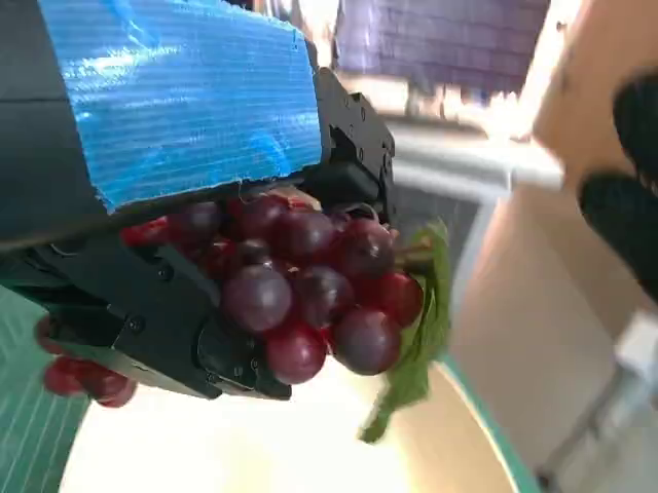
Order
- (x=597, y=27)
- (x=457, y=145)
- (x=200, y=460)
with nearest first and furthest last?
1. (x=200, y=460)
2. (x=457, y=145)
3. (x=597, y=27)

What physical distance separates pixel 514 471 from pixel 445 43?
120.3 centimetres

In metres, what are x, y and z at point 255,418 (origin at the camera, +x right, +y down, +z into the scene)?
(-0.052, 0.123, 0.291)

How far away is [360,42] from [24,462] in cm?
127.3

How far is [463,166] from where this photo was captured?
112.8cm

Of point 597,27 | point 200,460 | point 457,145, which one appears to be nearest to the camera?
point 200,460

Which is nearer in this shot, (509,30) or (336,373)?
(336,373)

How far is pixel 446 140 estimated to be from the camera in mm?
1116

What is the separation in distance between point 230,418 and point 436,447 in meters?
0.144

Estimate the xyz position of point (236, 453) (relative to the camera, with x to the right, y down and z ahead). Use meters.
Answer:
(-0.060, 0.136, 0.265)

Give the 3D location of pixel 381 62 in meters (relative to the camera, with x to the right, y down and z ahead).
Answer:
(0.168, -0.579, 1.241)

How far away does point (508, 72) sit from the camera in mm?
1206

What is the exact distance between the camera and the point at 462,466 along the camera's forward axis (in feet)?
0.822

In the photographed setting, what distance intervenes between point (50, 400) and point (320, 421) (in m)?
0.190

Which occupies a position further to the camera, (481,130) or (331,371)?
(481,130)

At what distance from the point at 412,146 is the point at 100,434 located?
1025mm

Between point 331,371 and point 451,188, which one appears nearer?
point 331,371

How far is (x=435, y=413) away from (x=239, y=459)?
5.37 inches

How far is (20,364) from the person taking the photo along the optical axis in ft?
0.987

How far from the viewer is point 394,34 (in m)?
1.192

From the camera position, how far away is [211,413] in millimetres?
288

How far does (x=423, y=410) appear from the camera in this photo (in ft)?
0.942

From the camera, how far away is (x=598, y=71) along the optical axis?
9.404 ft
